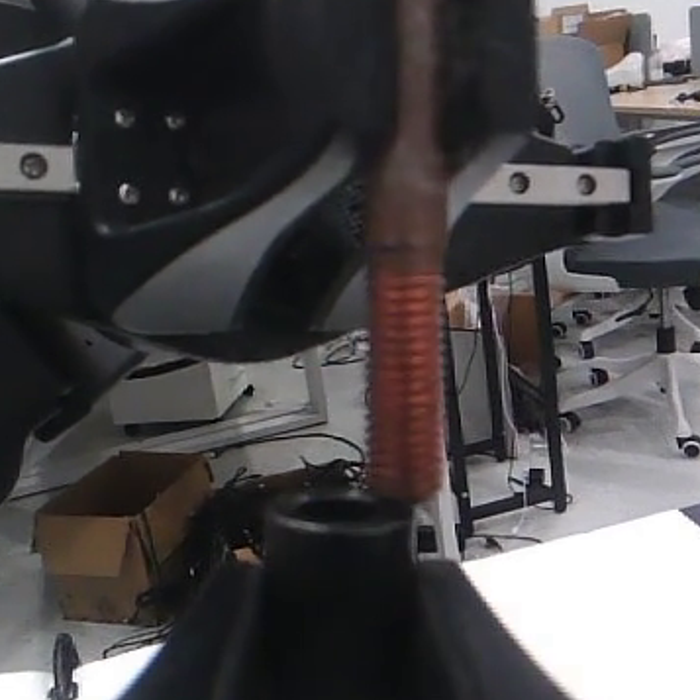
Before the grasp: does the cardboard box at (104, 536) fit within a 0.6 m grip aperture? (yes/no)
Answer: Yes
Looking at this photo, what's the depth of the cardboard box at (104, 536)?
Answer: Approximately 2.12 m
